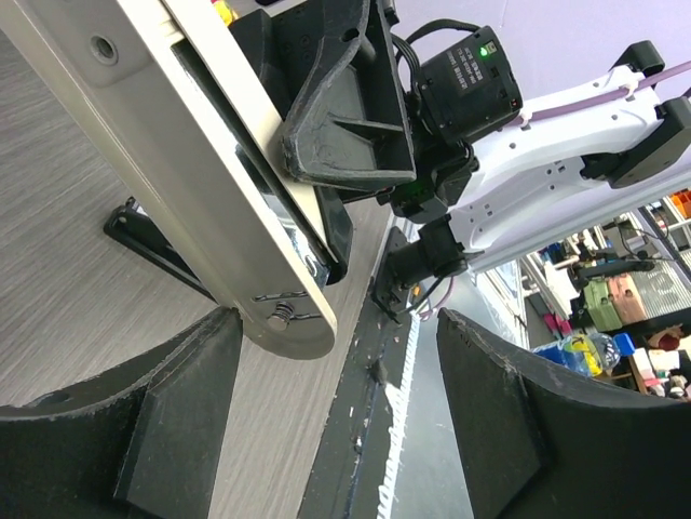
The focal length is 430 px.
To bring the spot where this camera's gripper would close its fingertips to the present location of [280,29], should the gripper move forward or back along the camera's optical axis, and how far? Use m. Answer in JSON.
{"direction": "forward", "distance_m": 0.065}

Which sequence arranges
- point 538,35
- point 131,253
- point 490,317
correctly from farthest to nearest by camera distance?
point 490,317, point 538,35, point 131,253

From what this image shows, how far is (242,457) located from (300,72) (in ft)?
1.030

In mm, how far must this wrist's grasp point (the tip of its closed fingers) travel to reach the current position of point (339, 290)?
429

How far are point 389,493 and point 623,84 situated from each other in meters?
0.476

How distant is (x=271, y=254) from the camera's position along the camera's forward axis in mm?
123

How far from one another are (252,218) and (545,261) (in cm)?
162.4

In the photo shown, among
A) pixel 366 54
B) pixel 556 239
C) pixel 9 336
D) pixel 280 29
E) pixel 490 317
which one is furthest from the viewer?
pixel 490 317

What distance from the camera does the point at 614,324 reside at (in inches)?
172.17

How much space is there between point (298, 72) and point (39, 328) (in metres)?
0.246

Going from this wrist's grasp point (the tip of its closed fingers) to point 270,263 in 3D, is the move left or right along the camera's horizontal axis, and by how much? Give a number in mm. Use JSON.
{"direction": "left", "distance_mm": 19}

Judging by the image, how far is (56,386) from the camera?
283 millimetres

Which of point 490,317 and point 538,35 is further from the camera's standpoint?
point 490,317

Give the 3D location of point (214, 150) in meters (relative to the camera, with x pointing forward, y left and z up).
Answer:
(0.108, 0.034, 0.028)

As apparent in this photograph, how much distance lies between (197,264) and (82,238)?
0.265m

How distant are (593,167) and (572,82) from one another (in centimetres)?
37.5

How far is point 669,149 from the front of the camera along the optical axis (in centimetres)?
38.1

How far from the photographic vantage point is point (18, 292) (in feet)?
0.945

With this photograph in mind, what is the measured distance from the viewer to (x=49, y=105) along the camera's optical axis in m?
0.360

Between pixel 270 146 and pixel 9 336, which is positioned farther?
pixel 9 336

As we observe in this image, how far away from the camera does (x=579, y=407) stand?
0.200ft

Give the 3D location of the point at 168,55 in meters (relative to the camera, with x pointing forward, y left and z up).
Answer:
(0.101, 0.043, 0.050)

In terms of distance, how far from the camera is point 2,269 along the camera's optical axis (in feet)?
0.937

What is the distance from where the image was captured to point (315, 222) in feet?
0.507

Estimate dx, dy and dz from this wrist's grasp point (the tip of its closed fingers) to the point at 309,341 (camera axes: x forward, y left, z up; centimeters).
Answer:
(-0.9, 0.9, -0.8)

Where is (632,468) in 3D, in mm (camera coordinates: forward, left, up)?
(55, -37, -27)
